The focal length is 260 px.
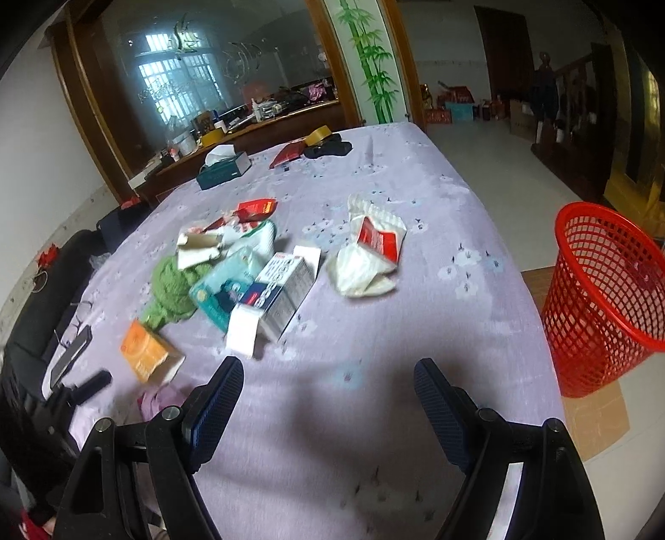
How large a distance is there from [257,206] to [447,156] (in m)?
2.471

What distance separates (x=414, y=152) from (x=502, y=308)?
0.381m

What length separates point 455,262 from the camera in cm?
21.9

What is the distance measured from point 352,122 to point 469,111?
3.427m

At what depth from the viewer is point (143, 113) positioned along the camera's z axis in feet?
3.315

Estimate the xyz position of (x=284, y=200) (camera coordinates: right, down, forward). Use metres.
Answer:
(-0.081, -0.121, 0.434)

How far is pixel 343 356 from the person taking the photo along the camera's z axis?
188 millimetres

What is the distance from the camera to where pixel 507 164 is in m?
1.922

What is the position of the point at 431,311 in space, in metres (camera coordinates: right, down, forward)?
(0.078, 0.032, 0.192)

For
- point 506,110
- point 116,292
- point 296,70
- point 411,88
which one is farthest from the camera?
point 506,110

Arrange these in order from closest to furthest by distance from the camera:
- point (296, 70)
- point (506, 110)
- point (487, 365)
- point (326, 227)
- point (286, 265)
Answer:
point (487, 365)
point (286, 265)
point (326, 227)
point (296, 70)
point (506, 110)

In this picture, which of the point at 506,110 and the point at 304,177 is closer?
the point at 304,177

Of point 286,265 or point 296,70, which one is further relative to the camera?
point 296,70

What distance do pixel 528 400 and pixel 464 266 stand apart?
129 millimetres

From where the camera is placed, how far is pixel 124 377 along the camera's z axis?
23.1 cm

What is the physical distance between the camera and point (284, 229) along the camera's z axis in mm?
358

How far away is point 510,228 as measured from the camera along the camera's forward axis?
1.339 m

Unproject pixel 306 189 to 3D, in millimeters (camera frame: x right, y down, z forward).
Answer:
(-46, -143, 444)

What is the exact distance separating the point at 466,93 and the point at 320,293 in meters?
4.360

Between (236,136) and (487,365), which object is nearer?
(487,365)

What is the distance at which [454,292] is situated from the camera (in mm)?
197

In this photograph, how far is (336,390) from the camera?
0.552 ft

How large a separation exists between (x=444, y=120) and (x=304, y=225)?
394.1 cm
